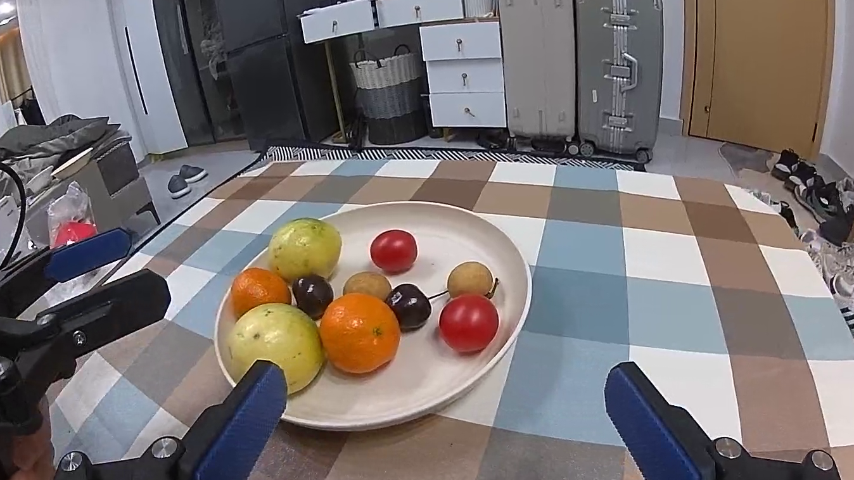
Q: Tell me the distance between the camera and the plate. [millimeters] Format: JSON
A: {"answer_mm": 198}
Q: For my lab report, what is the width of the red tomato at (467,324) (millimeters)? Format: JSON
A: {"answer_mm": 31}
